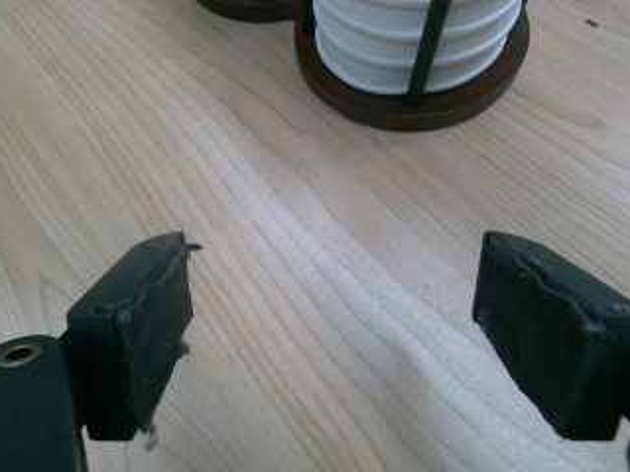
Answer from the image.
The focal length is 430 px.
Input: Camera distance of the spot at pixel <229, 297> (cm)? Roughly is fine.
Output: Approx. 17cm.
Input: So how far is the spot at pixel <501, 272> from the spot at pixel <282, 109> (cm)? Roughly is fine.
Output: Approx. 14cm.
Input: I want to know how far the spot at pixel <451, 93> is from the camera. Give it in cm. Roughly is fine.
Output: Approx. 18cm.
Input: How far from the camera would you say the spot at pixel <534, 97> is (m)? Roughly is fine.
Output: Approx. 0.20m.
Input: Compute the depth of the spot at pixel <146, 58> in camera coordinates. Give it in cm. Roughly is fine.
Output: Approx. 22cm.
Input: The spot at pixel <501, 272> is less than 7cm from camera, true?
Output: No.
